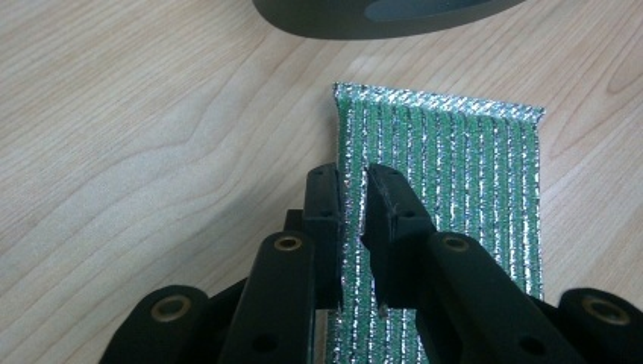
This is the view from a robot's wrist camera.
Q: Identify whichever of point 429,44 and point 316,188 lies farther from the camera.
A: Of point 429,44 and point 316,188, the camera is farther from point 429,44.
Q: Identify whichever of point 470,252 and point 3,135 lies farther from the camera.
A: Of point 470,252 and point 3,135, the camera is farther from point 3,135.
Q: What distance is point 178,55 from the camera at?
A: The photo places point 178,55 at a depth of 14.6 centimeters.
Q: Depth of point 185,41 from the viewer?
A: Point 185,41 sits 14.7 centimeters from the camera.
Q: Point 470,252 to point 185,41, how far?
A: In the real scene, point 470,252 and point 185,41 are separated by 14.4 centimeters, point to point.
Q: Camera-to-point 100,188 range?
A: The z-distance from the camera to point 100,188 is 13.3 centimeters.
